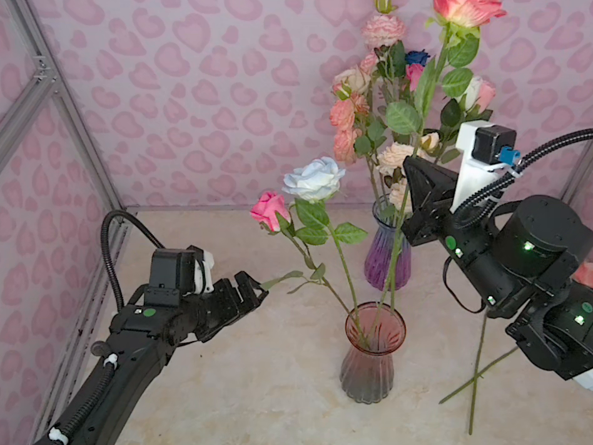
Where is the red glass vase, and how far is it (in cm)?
(374, 331), 81.5 cm
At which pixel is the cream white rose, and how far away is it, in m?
(358, 82), 0.855 m
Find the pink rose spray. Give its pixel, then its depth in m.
(353, 131), 0.839 m
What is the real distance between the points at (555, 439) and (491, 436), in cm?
11.6
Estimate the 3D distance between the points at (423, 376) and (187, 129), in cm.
75.5
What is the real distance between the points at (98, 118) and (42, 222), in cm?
27.0
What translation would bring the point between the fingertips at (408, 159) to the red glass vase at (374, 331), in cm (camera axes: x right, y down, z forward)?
-1.1, 25.3, 25.0
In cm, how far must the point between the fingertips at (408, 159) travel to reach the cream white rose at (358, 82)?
35.1
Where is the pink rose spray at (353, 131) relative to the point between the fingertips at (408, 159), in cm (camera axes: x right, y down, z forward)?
-4.5, -10.2, 27.4
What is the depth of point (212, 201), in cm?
125.6
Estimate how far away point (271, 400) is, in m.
0.91
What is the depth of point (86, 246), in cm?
114.9
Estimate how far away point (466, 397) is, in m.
0.91
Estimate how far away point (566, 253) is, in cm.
38.9
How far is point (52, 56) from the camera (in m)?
0.93
